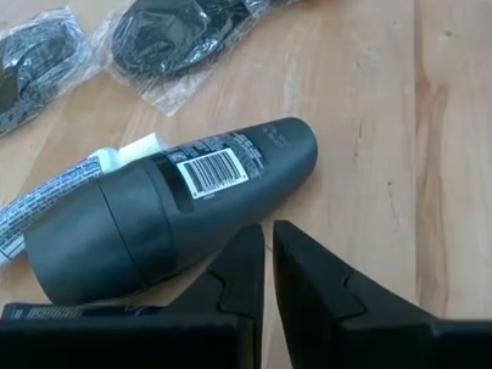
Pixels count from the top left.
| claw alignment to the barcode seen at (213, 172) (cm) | 1.5 left and 0.4 up |
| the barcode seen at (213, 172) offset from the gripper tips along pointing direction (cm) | 3.6 |
